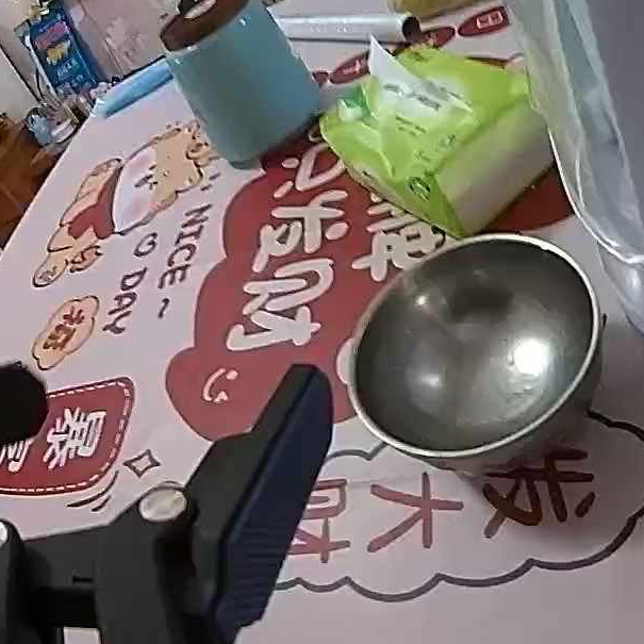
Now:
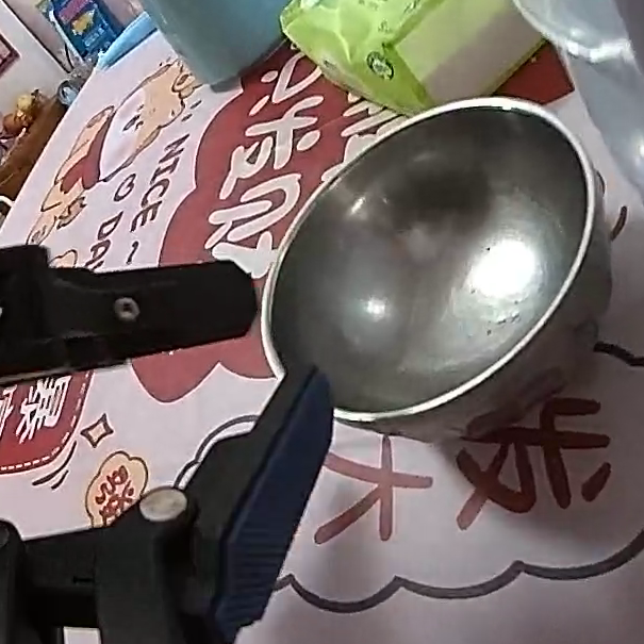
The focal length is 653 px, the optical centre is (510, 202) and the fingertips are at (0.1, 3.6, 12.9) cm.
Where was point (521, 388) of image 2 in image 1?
[541, 443]
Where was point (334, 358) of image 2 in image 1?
[402, 414]
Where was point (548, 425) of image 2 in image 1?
[550, 466]
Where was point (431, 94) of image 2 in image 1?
[457, 212]
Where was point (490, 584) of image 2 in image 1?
[509, 575]
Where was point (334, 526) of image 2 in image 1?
[385, 539]
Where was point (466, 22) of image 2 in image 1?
[490, 159]
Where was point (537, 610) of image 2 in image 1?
[544, 595]
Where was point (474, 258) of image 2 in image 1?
[505, 348]
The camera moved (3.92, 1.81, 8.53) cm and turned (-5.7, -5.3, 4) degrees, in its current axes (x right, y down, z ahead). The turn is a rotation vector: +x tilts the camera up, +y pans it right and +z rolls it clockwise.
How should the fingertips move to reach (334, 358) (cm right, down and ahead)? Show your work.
Match in image 1: (402, 414)
Lens distortion: small
Corrected for the turn = (402, 414) rotated by (5.7, 5.3, -4) degrees = (478, 347)
Shift in x = 478 - 334 = 144 px
Pixels from centre = 478 - 510 = -32 px
Depth = (focal length × move right - pixels from centre × move ahead) / shift = (653 × 3.92 - (-32) × 8.53) / 144 = (2559.76 - (-272.96)) / 144 = 2832.72 / 144 = 19.7 cm
Right of the camera ≈ -5.5 cm
Down from the camera ≈ 4.9 cm
From the fingertips = (right, down, depth) - fingertips = (-5.5, 4.9, 19.7) - (0.1, 3.6, 12.9) = (-5.6, 1.3, 6.8) cm
If I closed now, would that point be between the fingertips? no
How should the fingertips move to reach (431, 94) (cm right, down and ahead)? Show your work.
Match in image 1: (457, 212)
Lens distortion: small
Corrected for the turn = (457, 212) rotated by (5.7, 5.3, -4) degrees = (516, 149)
Shift in x = 516 - 431 = 85 px
Pixels from centre = 516 - 510 = 6 px
Depth = (focal length × move right - pixels from centre × move ahead) / shift = (653 × 3.92 - 6 × 8.53) / 85 = (2559.76 - 51.18) / 85 = 2508.58 / 85 = 29.5 cm
Right of the camera = (x - centre x) × depth / focal length = (431 - 510) × 29.5 / 653 = -3.6 cm
Down from the camera = (y - centre y) × depth / focal length = (94 - 202) × 29.5 / 653 = -4.9 cm
From the fingertips = (right, down, depth) - fingertips = (-3.6, -4.9, 29.5) - (0.1, 3.6, 12.9) = (-3.7, -8.5, 16.6) cm
If I closed now, would that point be between the fingertips? no
